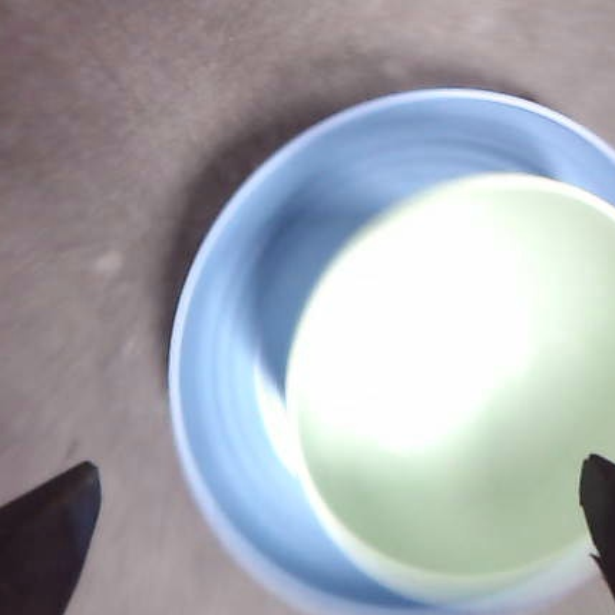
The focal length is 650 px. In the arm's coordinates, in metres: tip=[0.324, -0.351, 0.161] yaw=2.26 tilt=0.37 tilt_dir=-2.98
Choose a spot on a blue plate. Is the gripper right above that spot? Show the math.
Blue plate: at (392, 146)
Where the gripper would land: (298, 407)
Gap right in the picture ≈ 0.038 m
Gap up in the picture ≈ 0.088 m
Picture right, in the arm's axes = (cos(yaw), sin(yaw)) = (cos(2.26), sin(2.26)) = (-0.636, 0.772)
Picture up, in the arm's axes = (-sin(yaw), cos(yaw)) = (-0.772, -0.636)
Move = gap right × picture right + gap up × picture up = 0.038 × (-0.636, 0.772) + 0.088 × (-0.772, -0.636) = (-0.092, -0.027) m
New position = tip + move = (0.324, -0.351) + (-0.092, -0.027) = (0.232, -0.378) m
Length of the move = √((-0.092)² + (-0.027)²) = 0.096 m
Lined up (within 0.02 m)? 0.096 ≥ 0.02, so no
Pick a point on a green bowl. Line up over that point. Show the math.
Green bowl: at (499, 333)
Where the gripper would land: (298, 407)
Gap right in the picture ≈ 0.087 m
Gap up in the picture ≈ 0.019 m
Picture right, in the arm's axes = (cos(yaw), sin(yaw)) = (cos(2.26), sin(2.26)) = (-0.636, 0.772)
Picture up, in the arm's axes = (-sin(yaw), cos(yaw)) = (-0.772, -0.636)
Move = gap right × picture right + gap up × picture up = 0.087 × (-0.636, 0.772) + 0.019 × (-0.772, -0.636) = (-0.070, 0.055) m
New position = tip + move = (0.324, -0.351) + (-0.070, 0.055) = (0.254, -0.296) m
Length of the move = √((-0.070)² + 0.055²) = 0.089 m
Lined up already (within 0.02 m)? 0.089 ≥ 0.02, so no
